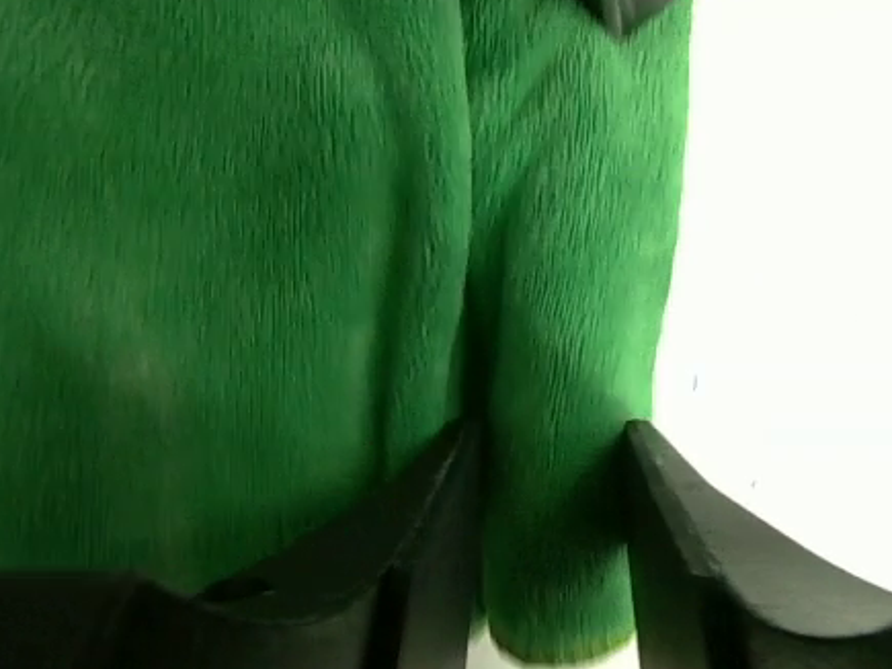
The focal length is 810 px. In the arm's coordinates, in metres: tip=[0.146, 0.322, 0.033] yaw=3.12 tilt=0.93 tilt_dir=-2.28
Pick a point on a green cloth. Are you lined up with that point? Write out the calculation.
Green cloth: pixel (275, 177)
Going straight down, the gripper lands at: (550, 440)
Error right in the picture ≈ -0.047 m
Error up in the picture ≈ 0.048 m
Picture right, in the arm's axes = (cos(yaw), sin(yaw)) = (cos(3.12), sin(3.12)) = (-1.000, 0.022)
Picture up, in the arm's axes = (-sin(yaw), cos(yaw)) = (-0.022, -1.000)
Move = error right × picture right + error up × picture up = -0.047 × (-1.000, 0.022) + 0.048 × (-0.022, -1.000) = (0.046, -0.049) m
New position = tip + move = (0.146, 0.322) + (0.046, -0.049) = (0.192, 0.273) m
Distance to move = √(0.046² + (-0.049)²) = 0.067 m
Lined up (within 0.02 m)? 0.067 ≥ 0.02, so no
